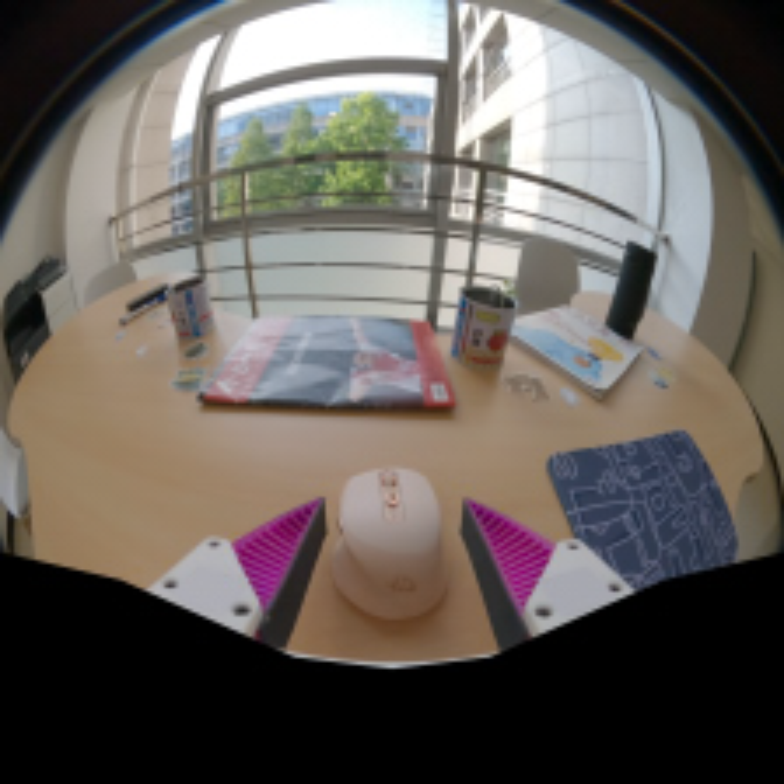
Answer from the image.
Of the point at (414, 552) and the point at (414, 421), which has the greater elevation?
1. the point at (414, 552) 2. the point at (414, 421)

1

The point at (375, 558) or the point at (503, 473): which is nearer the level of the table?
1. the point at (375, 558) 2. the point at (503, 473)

2

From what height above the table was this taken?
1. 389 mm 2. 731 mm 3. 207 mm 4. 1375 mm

3

